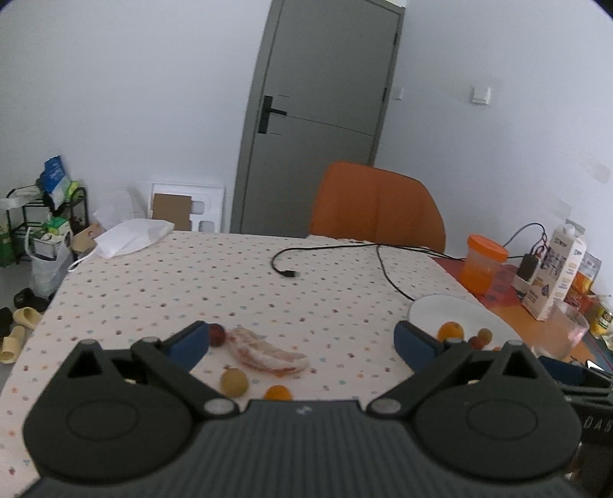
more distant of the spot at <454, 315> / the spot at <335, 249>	spot at <335, 249>
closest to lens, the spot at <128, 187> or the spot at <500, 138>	spot at <500, 138>
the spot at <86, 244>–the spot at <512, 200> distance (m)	2.09
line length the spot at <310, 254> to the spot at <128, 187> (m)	1.48
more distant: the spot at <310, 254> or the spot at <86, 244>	spot at <86, 244>
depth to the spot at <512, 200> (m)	0.84
